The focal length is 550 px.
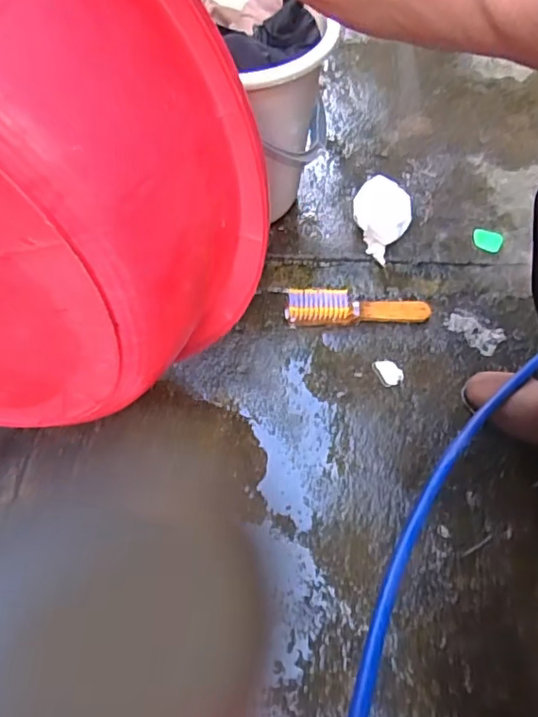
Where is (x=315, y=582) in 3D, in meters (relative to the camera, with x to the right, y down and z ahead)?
(0.057, 0.272, 0.672)

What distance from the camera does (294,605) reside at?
0.656m

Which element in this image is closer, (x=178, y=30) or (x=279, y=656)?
(x=178, y=30)

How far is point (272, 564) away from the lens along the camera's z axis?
679 mm

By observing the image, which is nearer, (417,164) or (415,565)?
(415,565)

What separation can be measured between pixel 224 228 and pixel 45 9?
23.2 cm

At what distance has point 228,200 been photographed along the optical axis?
529 millimetres

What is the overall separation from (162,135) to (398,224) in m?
0.593

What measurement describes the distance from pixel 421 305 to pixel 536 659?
496 millimetres

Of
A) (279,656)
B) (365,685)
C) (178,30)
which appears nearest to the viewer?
(178,30)

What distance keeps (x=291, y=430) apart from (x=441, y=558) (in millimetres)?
250

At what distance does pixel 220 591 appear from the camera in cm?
67.7

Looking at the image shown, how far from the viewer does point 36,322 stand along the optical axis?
48.6 centimetres

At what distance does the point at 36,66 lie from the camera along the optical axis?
34.5 cm

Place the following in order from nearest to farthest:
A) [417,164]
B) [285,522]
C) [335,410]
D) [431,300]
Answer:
[285,522] < [335,410] < [431,300] < [417,164]

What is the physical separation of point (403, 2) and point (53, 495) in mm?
683

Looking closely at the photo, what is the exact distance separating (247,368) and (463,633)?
440mm

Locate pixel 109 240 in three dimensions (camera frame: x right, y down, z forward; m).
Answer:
(-0.118, -0.088, 0.410)

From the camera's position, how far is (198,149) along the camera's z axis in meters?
0.460

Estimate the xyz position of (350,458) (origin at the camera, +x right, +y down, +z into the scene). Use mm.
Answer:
(111, 136, 755)

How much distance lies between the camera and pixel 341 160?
1060 millimetres

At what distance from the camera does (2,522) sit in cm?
73.4

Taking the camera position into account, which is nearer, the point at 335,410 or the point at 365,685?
the point at 365,685
